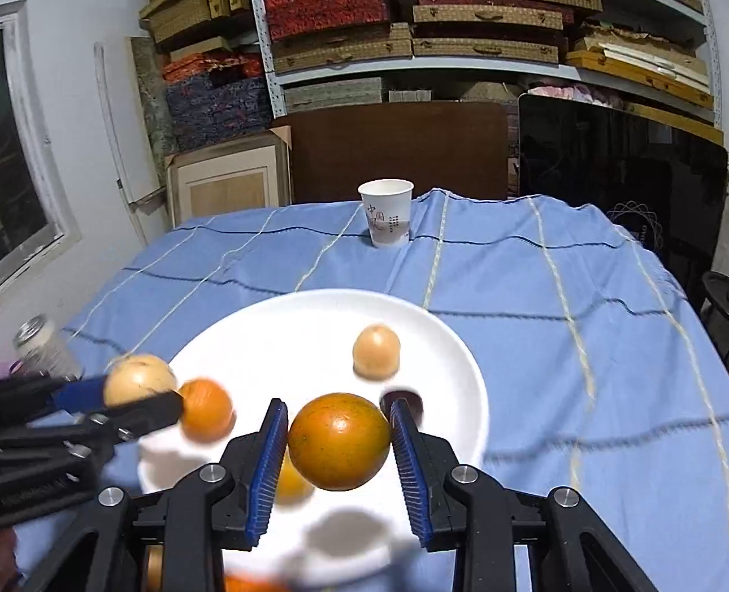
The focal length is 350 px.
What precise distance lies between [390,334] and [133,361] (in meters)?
0.182

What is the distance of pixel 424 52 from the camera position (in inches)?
39.38

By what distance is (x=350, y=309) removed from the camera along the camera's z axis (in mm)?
324

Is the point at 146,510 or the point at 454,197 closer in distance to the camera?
the point at 146,510

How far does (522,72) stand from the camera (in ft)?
3.185

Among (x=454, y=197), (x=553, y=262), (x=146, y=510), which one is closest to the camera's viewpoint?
(x=146, y=510)

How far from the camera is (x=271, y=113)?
1.293m

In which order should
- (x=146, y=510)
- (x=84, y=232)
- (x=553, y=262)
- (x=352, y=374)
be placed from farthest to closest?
(x=84, y=232) → (x=553, y=262) → (x=352, y=374) → (x=146, y=510)

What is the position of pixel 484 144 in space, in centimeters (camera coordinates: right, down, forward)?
(43.4, -54.4, 111.4)

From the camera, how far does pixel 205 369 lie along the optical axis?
282mm

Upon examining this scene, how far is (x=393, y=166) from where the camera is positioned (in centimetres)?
123.0

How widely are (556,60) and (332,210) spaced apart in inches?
41.54

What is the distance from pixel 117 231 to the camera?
1.223 m

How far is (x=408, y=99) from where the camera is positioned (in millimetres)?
1148

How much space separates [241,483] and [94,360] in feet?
1.313

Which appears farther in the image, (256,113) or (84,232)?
(256,113)

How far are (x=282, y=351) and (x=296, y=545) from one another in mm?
178

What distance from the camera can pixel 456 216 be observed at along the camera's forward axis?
21.09 inches

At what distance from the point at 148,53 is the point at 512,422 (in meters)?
1.908

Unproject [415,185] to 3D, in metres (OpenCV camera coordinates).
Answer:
(0.190, -0.413, 1.241)

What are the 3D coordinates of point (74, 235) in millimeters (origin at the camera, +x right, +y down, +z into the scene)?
(-1151, -271, 1026)

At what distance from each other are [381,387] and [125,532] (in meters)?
0.228
